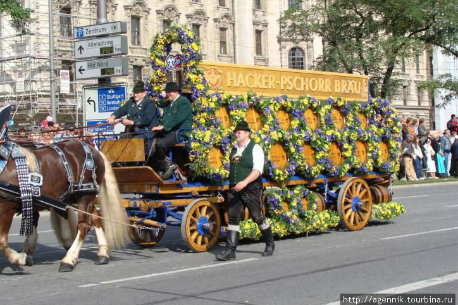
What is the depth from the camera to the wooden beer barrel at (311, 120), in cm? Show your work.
Edge pixels: (305, 110), (317, 127)
Real size across the view: about 37.2 cm
Size in pixels = sqrt((317 - 305)^2 + (127 - 110)^2) = 21 px
Focal length: about 720 px
Depth = focal length * real size / size in pixels = 720 * 37.2 / 21 = 1275.4 cm
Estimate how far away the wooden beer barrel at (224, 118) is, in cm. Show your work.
Edge pixels: (218, 108), (230, 126)
Real size across the view: about 33.2 cm
Size in pixels = sqrt((230 - 218)^2 + (126 - 108)^2) = 22 px
Depth = focal length * real size / size in pixels = 720 * 33.2 / 22 = 1086.5 cm
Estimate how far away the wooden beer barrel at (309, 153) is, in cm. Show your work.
Edge pixels: (307, 143), (310, 165)
Real size across the view: about 37.7 cm
Size in pixels = sqrt((310 - 307)^2 + (165 - 143)^2) = 22 px
Depth = focal length * real size / size in pixels = 720 * 37.7 / 22 = 1233.8 cm
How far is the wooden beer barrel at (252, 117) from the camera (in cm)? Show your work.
Edge pixels: (248, 109), (259, 129)
Real size across the view: about 37.9 cm
Size in pixels = sqrt((259 - 248)^2 + (129 - 109)^2) = 23 px
Depth = focal length * real size / size in pixels = 720 * 37.9 / 23 = 1186.4 cm
